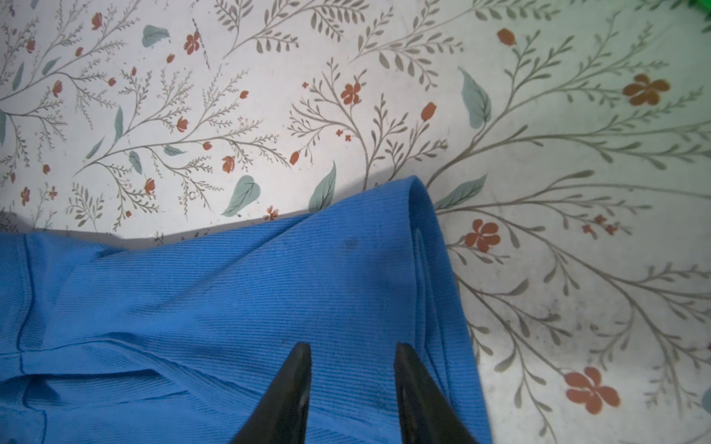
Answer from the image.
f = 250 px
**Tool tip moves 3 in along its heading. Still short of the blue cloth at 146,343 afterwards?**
No.

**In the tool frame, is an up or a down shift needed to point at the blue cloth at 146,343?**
Down.

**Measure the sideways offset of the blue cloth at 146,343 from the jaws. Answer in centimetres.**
Left 13.9 cm.

